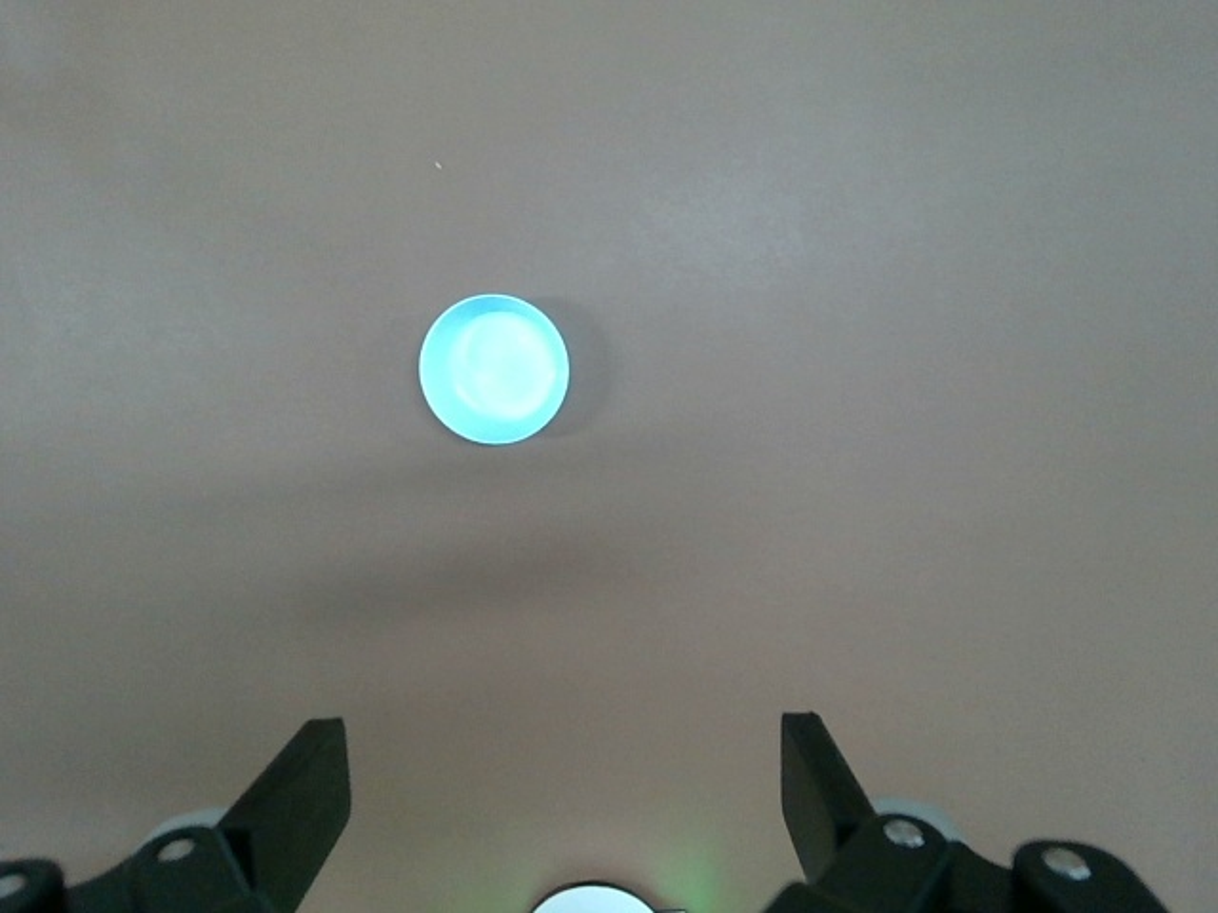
Prompt: The blue bowl: how wide, in centimeters? A rough figure will do. Number only.
Response: 12

Prompt: What's the range from the camera to the blue bowl, in centimeters? A rough figure will do. Number only.
Response: 63

